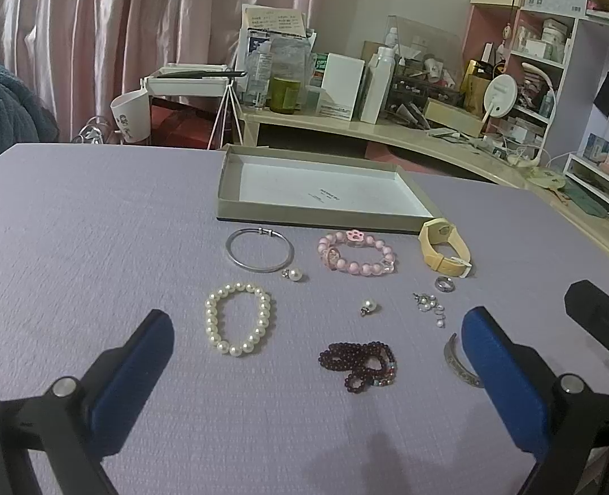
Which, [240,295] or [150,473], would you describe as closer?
[150,473]

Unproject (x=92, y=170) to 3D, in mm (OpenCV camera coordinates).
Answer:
(-324, -109, 446)

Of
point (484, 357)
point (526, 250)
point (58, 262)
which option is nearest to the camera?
point (484, 357)

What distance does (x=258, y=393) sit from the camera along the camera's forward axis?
0.746ft

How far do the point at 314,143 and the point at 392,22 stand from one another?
63.6 centimetres

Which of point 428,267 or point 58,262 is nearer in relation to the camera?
point 58,262

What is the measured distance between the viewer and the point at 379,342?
27.9 centimetres

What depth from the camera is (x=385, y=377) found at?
0.251 metres

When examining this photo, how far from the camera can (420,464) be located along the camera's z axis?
0.630ft

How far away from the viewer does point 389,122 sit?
3.506 feet

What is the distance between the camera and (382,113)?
43.68 inches

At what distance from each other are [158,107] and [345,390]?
0.924 m

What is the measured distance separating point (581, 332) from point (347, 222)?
1.093 feet

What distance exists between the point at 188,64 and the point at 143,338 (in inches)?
44.79

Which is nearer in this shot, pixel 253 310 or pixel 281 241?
pixel 253 310

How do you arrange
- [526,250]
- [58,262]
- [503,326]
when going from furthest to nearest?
[526,250], [503,326], [58,262]

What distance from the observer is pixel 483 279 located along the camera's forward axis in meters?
0.383

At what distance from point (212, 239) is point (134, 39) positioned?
38.01 inches

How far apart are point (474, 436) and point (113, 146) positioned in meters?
0.646

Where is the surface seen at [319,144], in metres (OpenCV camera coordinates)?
(0.042, -0.301, 0.982)

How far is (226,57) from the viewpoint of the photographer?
1.050 m

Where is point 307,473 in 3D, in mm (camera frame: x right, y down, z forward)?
(0, 141, 183)

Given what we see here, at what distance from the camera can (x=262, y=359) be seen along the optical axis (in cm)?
25.2
